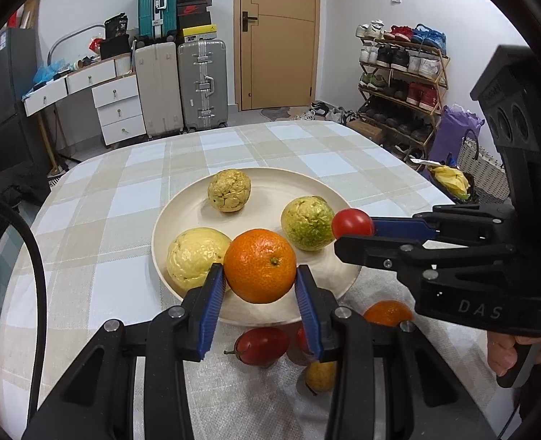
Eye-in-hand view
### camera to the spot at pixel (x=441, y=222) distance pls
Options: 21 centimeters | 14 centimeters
14 centimeters

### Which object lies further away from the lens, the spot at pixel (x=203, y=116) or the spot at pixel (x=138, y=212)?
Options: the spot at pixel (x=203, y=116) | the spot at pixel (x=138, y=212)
the spot at pixel (x=203, y=116)

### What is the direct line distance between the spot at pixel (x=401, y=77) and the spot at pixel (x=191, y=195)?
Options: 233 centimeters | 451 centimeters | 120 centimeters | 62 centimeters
233 centimeters

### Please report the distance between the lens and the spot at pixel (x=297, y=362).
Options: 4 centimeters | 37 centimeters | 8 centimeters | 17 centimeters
17 centimeters

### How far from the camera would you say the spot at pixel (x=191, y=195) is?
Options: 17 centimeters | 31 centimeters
31 centimeters

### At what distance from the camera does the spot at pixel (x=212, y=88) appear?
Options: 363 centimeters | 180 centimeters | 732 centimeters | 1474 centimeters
180 centimeters

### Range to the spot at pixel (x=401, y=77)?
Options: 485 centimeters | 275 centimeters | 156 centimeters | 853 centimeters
156 centimeters

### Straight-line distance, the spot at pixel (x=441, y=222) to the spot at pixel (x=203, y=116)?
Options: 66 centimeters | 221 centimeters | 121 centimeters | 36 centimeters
221 centimeters

